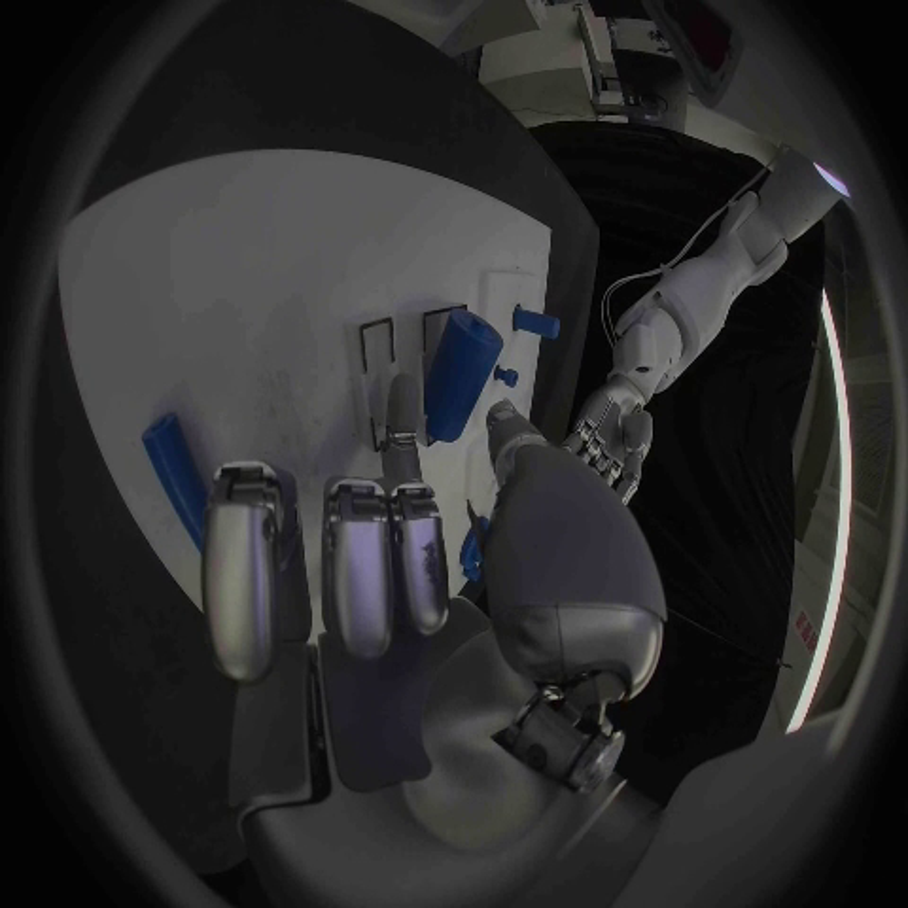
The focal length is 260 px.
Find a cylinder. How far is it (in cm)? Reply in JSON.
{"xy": [468, 349], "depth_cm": 12.7}
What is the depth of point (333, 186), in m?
0.082
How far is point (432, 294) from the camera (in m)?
0.146
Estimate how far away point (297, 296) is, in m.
0.089
